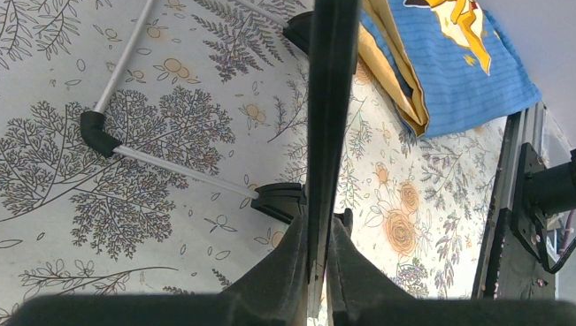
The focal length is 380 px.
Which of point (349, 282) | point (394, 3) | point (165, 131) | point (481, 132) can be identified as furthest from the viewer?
point (481, 132)

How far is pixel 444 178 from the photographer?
0.399 m

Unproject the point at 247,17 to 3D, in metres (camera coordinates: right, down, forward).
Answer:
(-0.031, -0.116, 0.310)

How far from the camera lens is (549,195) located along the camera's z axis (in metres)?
0.468

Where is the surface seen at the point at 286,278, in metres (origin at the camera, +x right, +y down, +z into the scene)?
(0.000, 0.026, 0.085)

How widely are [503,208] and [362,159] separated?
24.7 centimetres

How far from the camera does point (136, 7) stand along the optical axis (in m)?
0.255

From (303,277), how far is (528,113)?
0.687 meters

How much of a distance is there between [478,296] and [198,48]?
33.8 cm

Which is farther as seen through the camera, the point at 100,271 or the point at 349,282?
the point at 100,271

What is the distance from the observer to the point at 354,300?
0.070 metres

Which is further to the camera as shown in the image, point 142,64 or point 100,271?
point 142,64

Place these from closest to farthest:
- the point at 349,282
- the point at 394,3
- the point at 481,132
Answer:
the point at 349,282, the point at 394,3, the point at 481,132

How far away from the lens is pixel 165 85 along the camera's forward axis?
0.245 meters

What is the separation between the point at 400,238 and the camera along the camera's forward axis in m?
0.320

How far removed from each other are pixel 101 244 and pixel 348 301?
0.524 ft

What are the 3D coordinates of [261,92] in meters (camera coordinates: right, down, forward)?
(-0.019, -0.053, 0.289)

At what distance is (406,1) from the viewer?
0.457 m

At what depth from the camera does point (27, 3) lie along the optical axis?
0.217 metres

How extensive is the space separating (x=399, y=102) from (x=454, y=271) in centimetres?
17.4

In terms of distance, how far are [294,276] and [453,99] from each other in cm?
42.7

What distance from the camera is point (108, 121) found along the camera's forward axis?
21.7cm
